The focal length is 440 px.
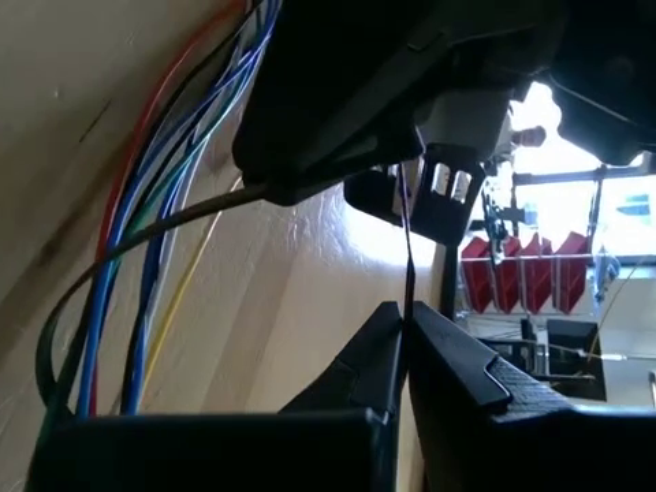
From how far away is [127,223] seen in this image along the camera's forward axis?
0.152 meters

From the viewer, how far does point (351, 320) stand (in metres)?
0.326

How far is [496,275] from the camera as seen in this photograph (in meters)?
3.380

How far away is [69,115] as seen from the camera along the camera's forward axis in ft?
0.448

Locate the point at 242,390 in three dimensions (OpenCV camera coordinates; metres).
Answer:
(-0.039, 0.066, 0.207)

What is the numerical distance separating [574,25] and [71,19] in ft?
0.492

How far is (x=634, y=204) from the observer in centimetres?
328.0

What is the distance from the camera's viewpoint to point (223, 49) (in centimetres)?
20.1

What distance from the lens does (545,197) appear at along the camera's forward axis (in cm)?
333.7

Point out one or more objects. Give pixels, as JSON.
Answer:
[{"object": "ziptie", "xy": [409, 268]}]

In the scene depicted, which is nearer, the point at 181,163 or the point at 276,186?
the point at 276,186

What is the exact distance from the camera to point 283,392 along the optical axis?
0.780 ft

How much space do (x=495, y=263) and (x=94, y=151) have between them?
11.038 feet

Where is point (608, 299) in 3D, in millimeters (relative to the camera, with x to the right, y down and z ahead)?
(2439, 470, 3620)

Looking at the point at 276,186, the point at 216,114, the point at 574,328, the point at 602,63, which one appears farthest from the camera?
the point at 574,328

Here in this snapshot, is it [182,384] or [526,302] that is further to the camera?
[526,302]

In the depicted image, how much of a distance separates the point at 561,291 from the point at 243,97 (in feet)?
12.198

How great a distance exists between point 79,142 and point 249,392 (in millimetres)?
129
